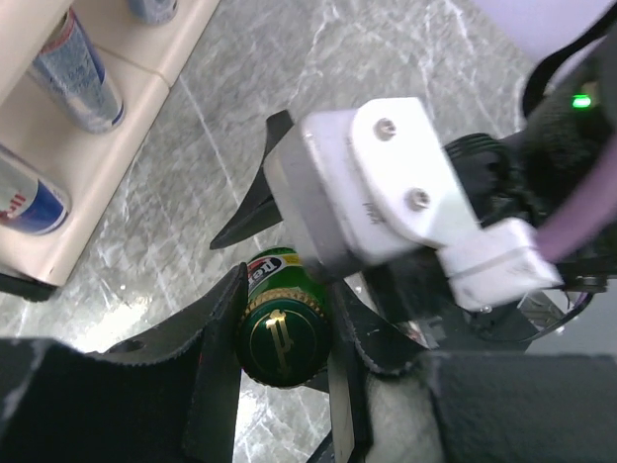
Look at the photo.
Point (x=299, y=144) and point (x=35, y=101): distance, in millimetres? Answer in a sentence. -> The distance from point (x=299, y=144) to point (x=35, y=101) is 389 millimetres.
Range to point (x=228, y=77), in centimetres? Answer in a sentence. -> From the lens, point (x=228, y=77) is about 44.1 centimetres away.
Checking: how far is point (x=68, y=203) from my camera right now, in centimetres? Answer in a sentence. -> Point (x=68, y=203) has a depth from the camera of 35.0 centimetres.
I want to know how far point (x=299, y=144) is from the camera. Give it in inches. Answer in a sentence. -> The camera is separated from point (x=299, y=144) by 3.7 inches.
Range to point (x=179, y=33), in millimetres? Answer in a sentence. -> Point (x=179, y=33) lies at roughly 410 millimetres from the camera.
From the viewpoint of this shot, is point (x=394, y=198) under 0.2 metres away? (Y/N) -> Y
